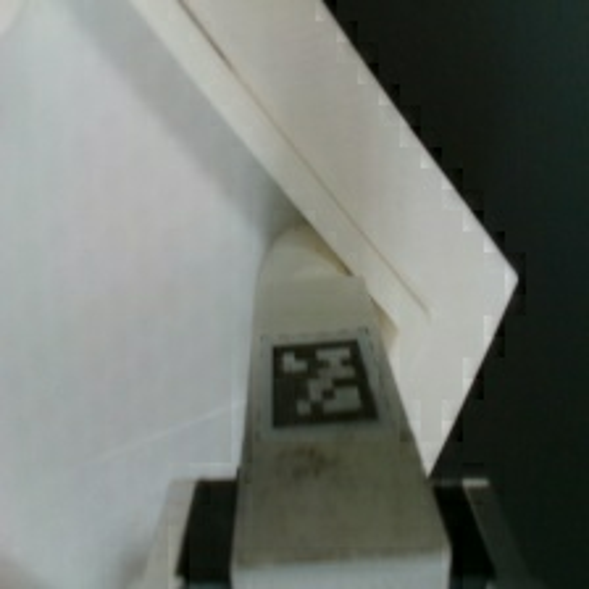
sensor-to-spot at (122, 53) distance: 12.4cm
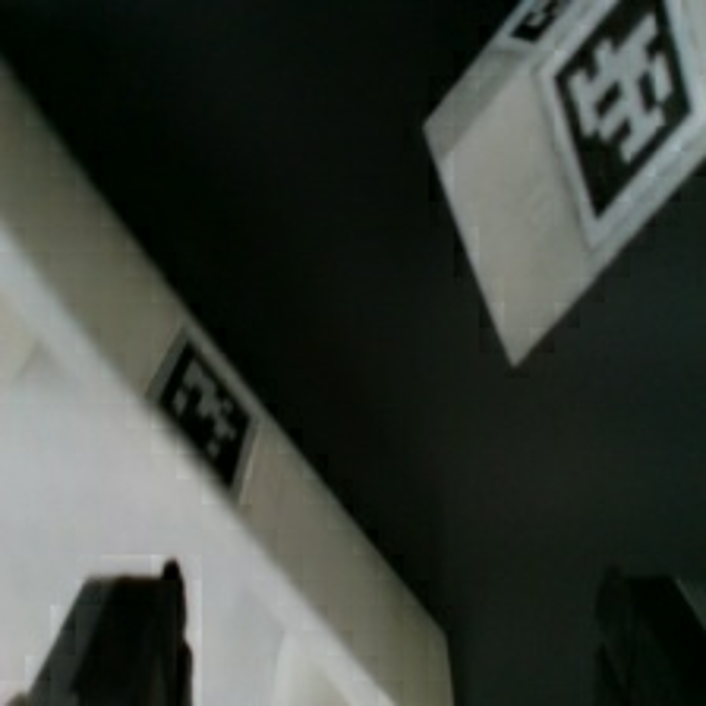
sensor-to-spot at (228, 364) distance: 13.6cm
